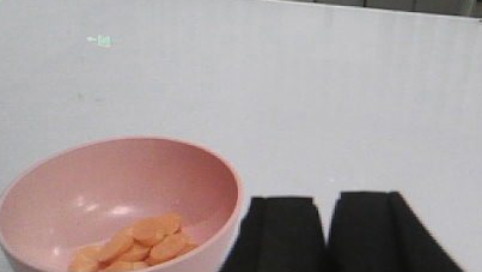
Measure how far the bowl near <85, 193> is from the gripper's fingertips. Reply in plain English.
Straight-line range from the fingertips to the bowl near <85, 193>: 30.1 cm.

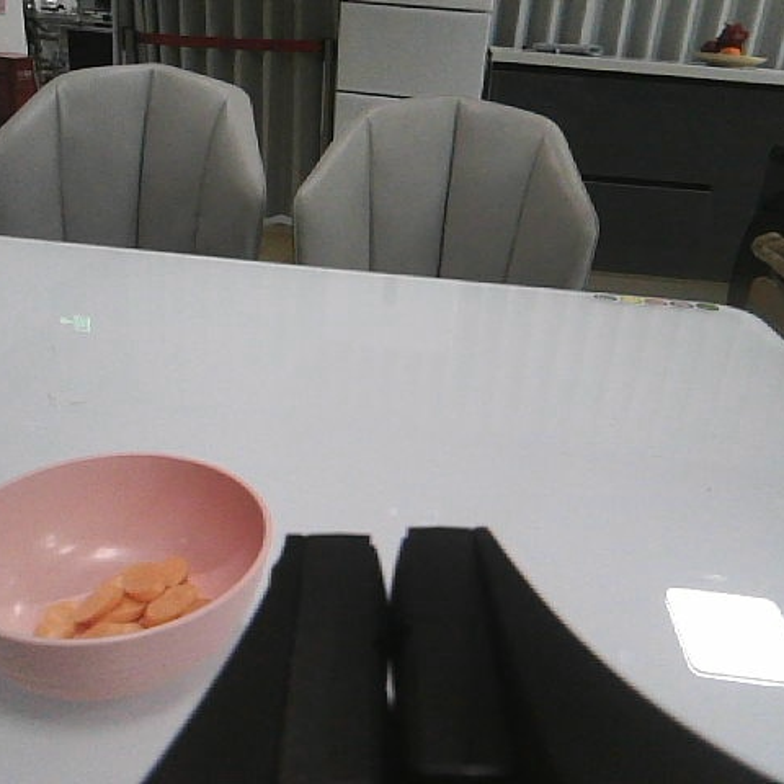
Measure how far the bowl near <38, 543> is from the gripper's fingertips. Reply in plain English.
Straight-line range from the fingertips to the bowl near <38, 543>: 28.7 cm.

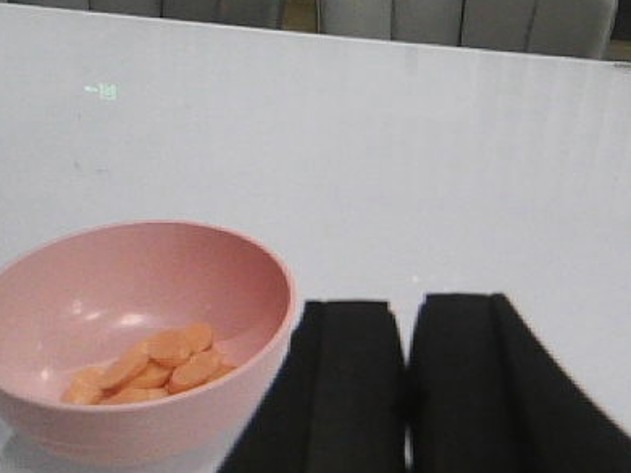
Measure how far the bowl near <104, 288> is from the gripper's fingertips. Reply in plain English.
Straight-line range from the fingertips to the bowl near <104, 288>: 30.1 cm.

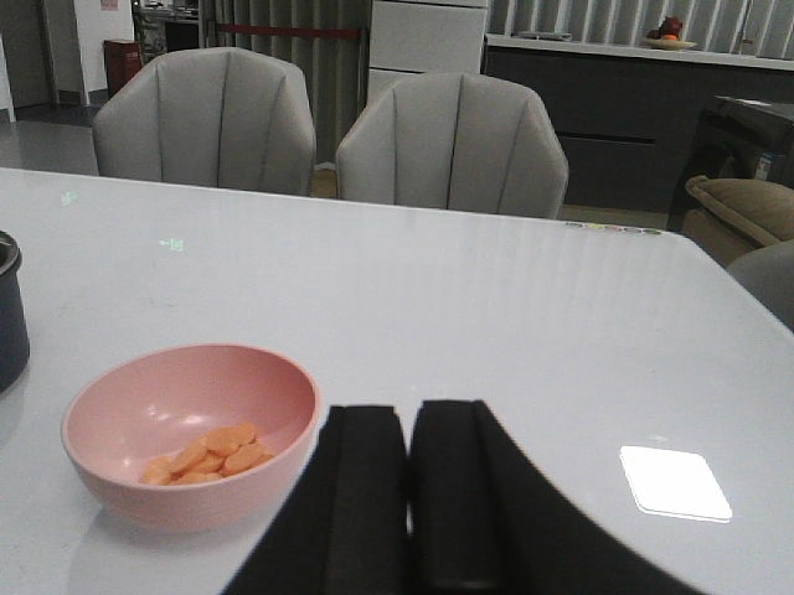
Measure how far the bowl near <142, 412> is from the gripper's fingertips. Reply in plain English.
Straight-line range from the fingertips to the bowl near <142, 412>: 28.4 cm.

